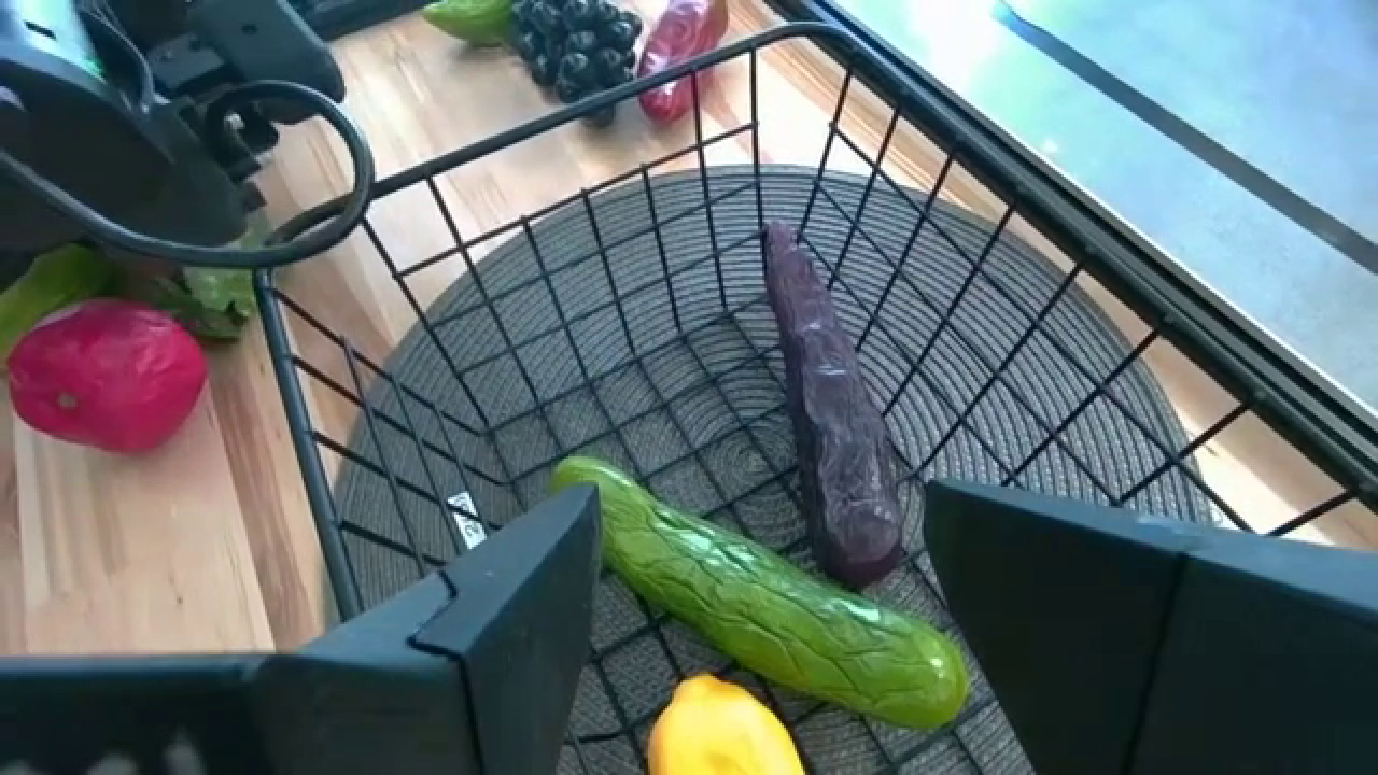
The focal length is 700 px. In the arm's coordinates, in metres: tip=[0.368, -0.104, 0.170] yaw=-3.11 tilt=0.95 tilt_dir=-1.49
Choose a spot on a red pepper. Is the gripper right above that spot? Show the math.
Red pepper: pixel (108, 362)
Where the gripper would land: (761, 705)
Offset right in the image ~ -0.270 m
Offset up in the image ~ 0.127 m
Image right, in the arm's axes = (cos(yaw), sin(yaw)) = (cos(-3.11), sin(-3.11)) = (-1.000, -0.032)
Image up, in the arm's axes = (-sin(yaw), cos(yaw)) = (0.032, -1.000)
Move = offset right * image right + offset up * image up = -0.270 * (-1.000, -0.032) + 0.127 * (0.032, -1.000) = (0.274, -0.118) m
Goal = tip + move = (0.368, -0.104) + (0.274, -0.118) = (0.642, -0.222) m
Distance to move = sqrt(0.274**2 + (-0.118)**2) = 0.298 m
Lined up (within 0.02 m)? 0.298 >= 0.02, so no
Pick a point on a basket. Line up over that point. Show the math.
Basket: pixel (591, 345)
Where the gripper would land: (761, 705)
Offset right in the image ~ -0.076 m
Offset up in the image ~ 0.163 m
Image right, in the arm's axes = (cos(yaw), sin(yaw)) = (cos(-3.11), sin(-3.11)) = (-1.000, -0.032)
Image up, in the arm's axes = (-sin(yaw), cos(yaw)) = (0.032, -1.000)
Move = offset right * image right + offset up * image up = -0.076 * (-1.000, -0.032) + 0.163 * (0.032, -1.000) = (0.081, -0.161) m
Goal = tip + move = (0.368, -0.104) + (0.081, -0.161) = (0.449, -0.265) m
Distance to move = sqrt(0.081**2 + (-0.161)**2) = 0.180 m
Lined up already (within 0.02 m)? 0.180 >= 0.02, so no
